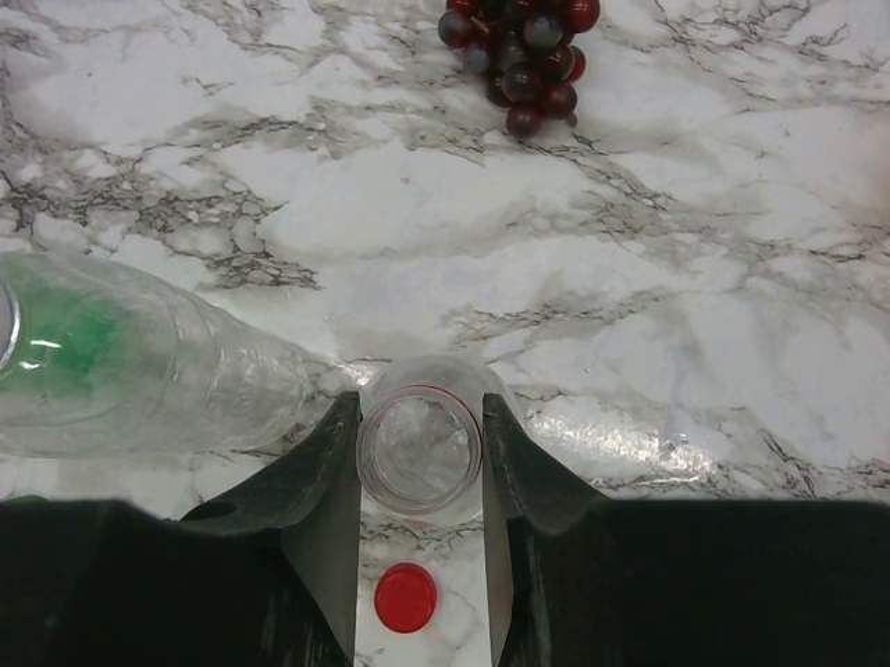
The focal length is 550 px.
the red cap @ (406, 596) distance (gripper tips) ... 7 inches
